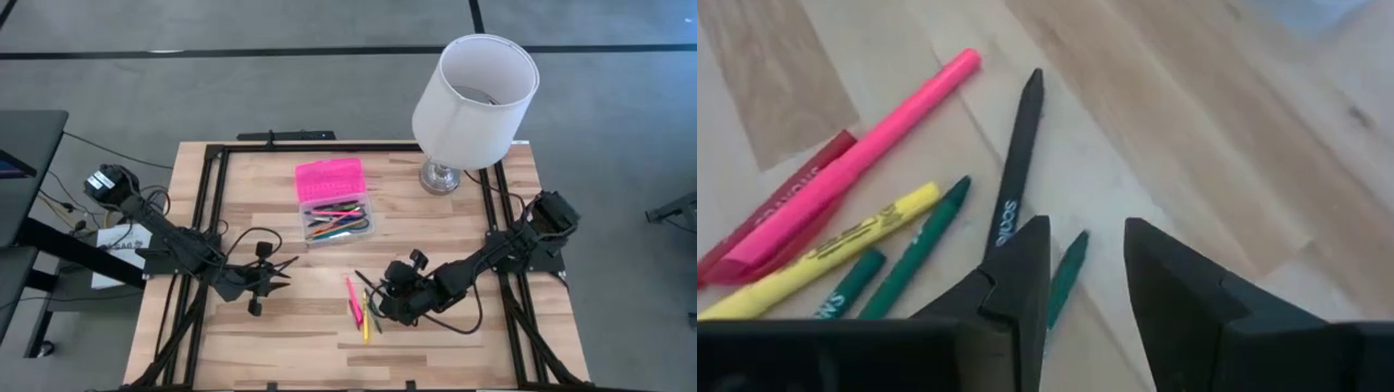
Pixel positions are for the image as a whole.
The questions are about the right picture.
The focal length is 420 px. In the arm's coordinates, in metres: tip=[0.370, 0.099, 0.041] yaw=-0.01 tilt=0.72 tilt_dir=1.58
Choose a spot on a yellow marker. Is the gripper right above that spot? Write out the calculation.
Yellow marker: at (819, 258)
Where the gripper would land: (1078, 260)
Gap right in the image ≈ -0.096 m
Gap up in the image ≈ 0.000 m
Image right, in the arm's axes = (cos(yaw), sin(yaw)) = (cos(-0.01), sin(-0.01)) = (1.000, -0.010)
Image up, in the arm's axes = (-sin(yaw), cos(yaw)) = (0.010, 1.000)
Move = gap right × image right + gap up × image up = -0.096 × (1.000, -0.010) + 0.000 × (0.010, 1.000) = (-0.096, 0.001) m
New position = tip + move = (0.370, 0.099) + (-0.096, 0.001) = (0.274, 0.100) m
Distance to move = √((-0.096)² + 0.001²) = 0.096 m
Lined up (within 0.02 m)? 0.096 ≥ 0.02, so no
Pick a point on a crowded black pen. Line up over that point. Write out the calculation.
Crowded black pen: at (1016, 158)
Where the gripper would land: (1078, 260)
Gap right in the image ≈ -0.024 m
Gap up in the image ≈ 0.041 m
Image right, in the arm's axes = (cos(yaw), sin(yaw)) = (cos(-0.01), sin(-0.01)) = (1.000, -0.010)
Image up, in the arm's axes = (-sin(yaw), cos(yaw)) = (0.010, 1.000)
Move = gap right × image right + gap up × image up = -0.024 × (1.000, -0.010) + 0.041 × (0.010, 1.000) = (-0.024, 0.041) m
New position = tip + move = (0.370, 0.099) + (-0.024, 0.041) = (0.346, 0.140) m
Distance to move = √((-0.024)² + 0.041²) = 0.048 m
Already lined up (within 0.02 m)? 0.048 ≥ 0.02, so no
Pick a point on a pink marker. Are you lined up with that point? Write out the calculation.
Pink marker: at (860, 158)
Where the gripper would land: (1078, 260)
Gap right in the image ≈ -0.087 m
Gap up in the image ≈ 0.039 m
Image right, in the arm's axes = (cos(yaw), sin(yaw)) = (cos(-0.01), sin(-0.01)) = (1.000, -0.010)
Image up, in the arm's axes = (-sin(yaw), cos(yaw)) = (0.010, 1.000)
Move = gap right × image right + gap up × image up = -0.087 × (1.000, -0.010) + 0.039 × (0.010, 1.000) = (-0.087, 0.040) m
New position = tip + move = (0.370, 0.099) + (-0.087, 0.040) = (0.283, 0.139) m
Distance to move = √((-0.087)² + 0.040²) = 0.096 m
Lined up (within 0.02 m)? 0.096 ≥ 0.02, so no
